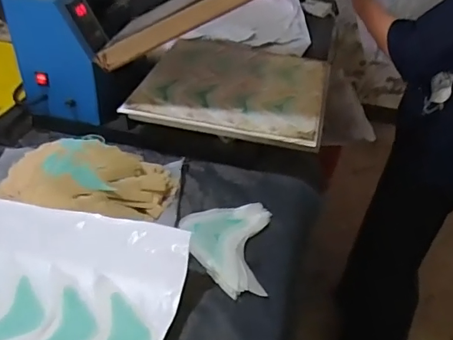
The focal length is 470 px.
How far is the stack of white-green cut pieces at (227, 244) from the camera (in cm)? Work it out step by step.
Endpoints: (233, 208), (233, 299)
Physical size ≈ 15.7 cm
Apparent size = 299 − 208 = 91 px
Depth = focal length × physical size ÷ apparent size = 470 × 15.7 ÷ 91 = 81.1 cm
